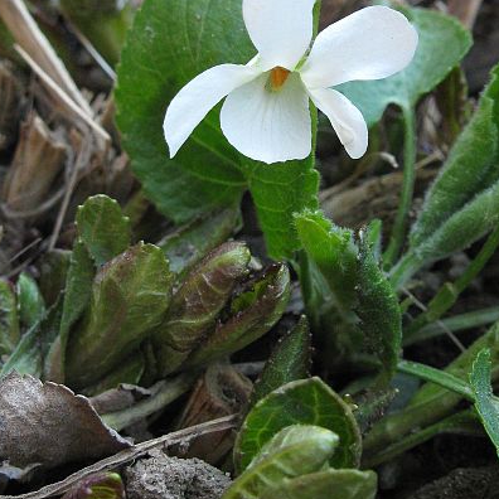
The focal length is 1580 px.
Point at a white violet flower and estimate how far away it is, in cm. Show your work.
Location: (292, 72)
Edge pixels: (166, 140), (401, 14)
Size in pixels = sqrt((401 - 166)^2 + (140 - 14)^2) = 267 px
Physical size ≈ 2.2 cm
Depth = focal length * physical size / size in pixels = 1580 * 2.2 / 267 = 13.0 cm
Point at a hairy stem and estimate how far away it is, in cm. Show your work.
Location: (405, 188)
Edge pixels: (391, 265), (413, 110)
Size in pixels = sqrt((413 - 391)^2 + (265 - 110)^2) = 157 px
Physical size ≈ 1.6 cm
Depth = focal length * physical size / size in pixels = 1580 * 1.6 / 157 = 16.1 cm
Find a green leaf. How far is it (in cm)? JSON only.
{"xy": [166, 67], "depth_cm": 15.0}
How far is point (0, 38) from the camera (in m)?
0.170
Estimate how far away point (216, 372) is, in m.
0.149
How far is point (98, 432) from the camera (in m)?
0.138
